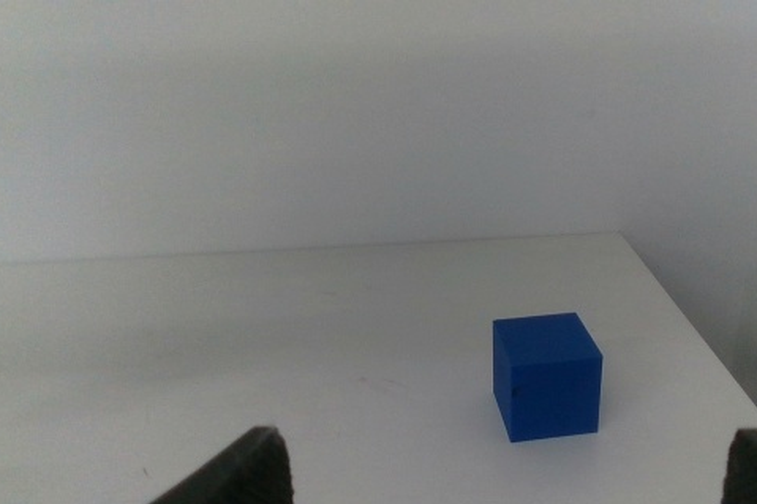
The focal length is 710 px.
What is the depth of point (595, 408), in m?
0.397
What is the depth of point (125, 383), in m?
0.458
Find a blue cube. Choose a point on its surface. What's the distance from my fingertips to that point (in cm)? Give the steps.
Where the fingertips would meet: pixel (512, 473), depth ≈ 11.9 cm
Blue cube: pixel (547, 356), depth ≈ 38.4 cm
Ahead = object depth − fingertip depth = 38.4 − 11.9 = 26.5 cm
Right of the fingertips ≈ 3.4 cm
Down from the fingertips ≈ 0.8 cm
Total distance = √(ahead² + right² + down²) = √(26.5² + 3.4² + 0.8²) = 26.7 cm
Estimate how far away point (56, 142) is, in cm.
59.4
